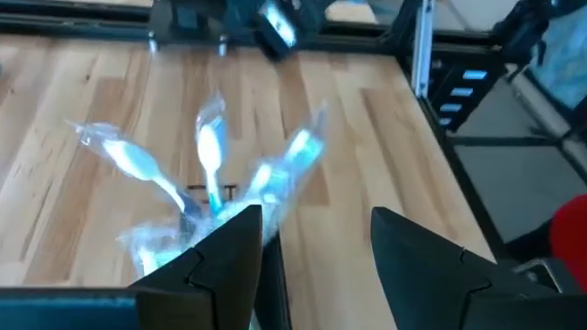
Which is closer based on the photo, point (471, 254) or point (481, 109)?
point (471, 254)

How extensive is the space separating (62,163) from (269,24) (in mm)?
302

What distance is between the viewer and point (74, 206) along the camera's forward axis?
34.4 cm

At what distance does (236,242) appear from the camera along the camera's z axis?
7.8cm

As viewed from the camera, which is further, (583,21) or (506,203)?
(583,21)

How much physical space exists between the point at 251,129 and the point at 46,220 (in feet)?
0.826

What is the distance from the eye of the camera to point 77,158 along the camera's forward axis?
1.242 feet

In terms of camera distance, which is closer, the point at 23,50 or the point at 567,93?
the point at 23,50

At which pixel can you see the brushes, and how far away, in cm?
(210, 155), 18.9 cm

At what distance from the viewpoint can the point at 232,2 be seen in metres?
0.224

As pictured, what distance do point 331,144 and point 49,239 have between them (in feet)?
1.109

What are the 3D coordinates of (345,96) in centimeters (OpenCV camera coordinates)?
(8.2, -10.8, 52.4)

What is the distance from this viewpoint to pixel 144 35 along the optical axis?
1.701ft

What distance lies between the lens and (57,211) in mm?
337

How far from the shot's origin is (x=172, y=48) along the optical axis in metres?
0.528

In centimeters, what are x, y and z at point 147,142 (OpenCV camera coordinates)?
(-18.1, -2.8, 40.9)

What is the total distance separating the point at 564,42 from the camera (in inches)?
74.69

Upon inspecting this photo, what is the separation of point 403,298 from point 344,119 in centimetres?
42.2
